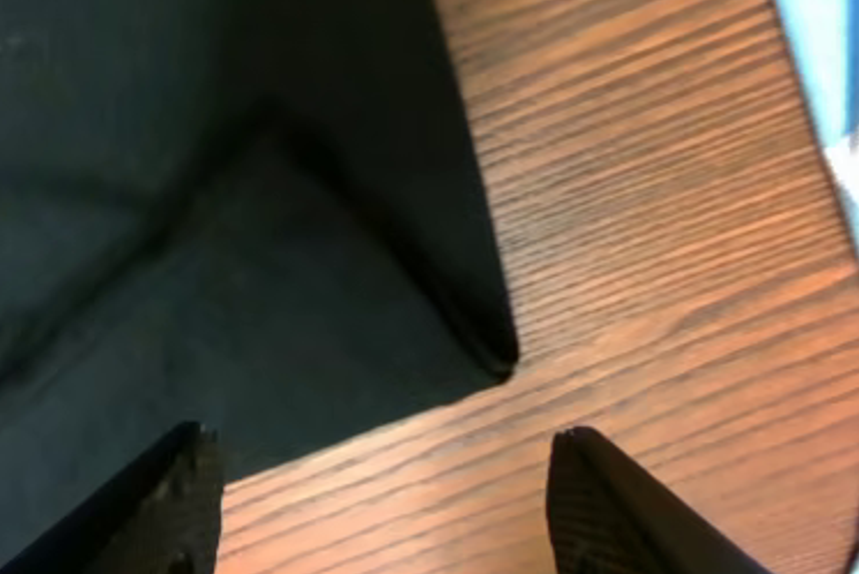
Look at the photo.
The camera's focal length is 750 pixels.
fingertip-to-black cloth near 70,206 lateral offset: Left 7.4 cm.
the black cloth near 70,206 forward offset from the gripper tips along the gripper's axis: 8.6 cm.
